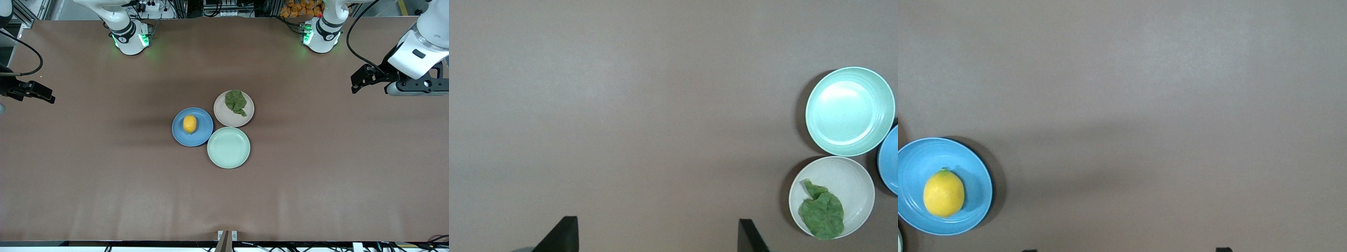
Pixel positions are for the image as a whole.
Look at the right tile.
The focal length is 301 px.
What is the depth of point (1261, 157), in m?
0.61
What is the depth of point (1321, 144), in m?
0.61
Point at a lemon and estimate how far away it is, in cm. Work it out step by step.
Position in the image: (943, 193)
Edges: (928, 179), (959, 209)
Apparent size = sqrt((959 - 928)^2 + (209 - 179)^2) = 43 px
Actual size ≈ 7.6 cm
Distance from the camera = focal length * actual size / apparent size = 301 * 7.6 / 43 = 53.2 cm
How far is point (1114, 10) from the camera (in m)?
0.55
